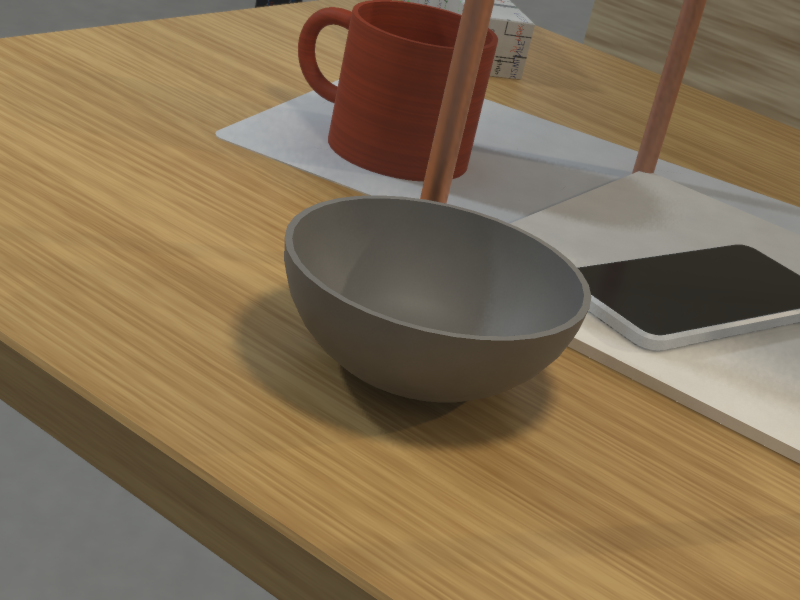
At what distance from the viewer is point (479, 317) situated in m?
0.601

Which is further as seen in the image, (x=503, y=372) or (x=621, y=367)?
(x=621, y=367)

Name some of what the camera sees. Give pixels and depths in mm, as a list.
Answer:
- bowl (431,289): 609 mm
- mug (392,84): 733 mm

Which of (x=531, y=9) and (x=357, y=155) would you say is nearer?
(x=357, y=155)

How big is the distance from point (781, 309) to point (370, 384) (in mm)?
233

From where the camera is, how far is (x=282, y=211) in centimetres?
68.7

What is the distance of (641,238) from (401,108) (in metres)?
0.145

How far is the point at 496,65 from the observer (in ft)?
3.147

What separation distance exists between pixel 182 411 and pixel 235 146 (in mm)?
272

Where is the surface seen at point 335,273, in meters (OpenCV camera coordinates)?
(-0.027, -0.011, 0.591)

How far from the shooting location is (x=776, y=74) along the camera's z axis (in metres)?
1.319

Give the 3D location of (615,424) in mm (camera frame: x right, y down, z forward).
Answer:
(88, 51, 565)

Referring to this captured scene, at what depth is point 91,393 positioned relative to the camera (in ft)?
1.663

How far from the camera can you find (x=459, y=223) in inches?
23.96

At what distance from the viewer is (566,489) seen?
0.515 meters

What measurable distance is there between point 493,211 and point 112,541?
1248 mm

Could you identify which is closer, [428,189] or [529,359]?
[529,359]

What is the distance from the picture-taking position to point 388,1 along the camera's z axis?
2.573ft
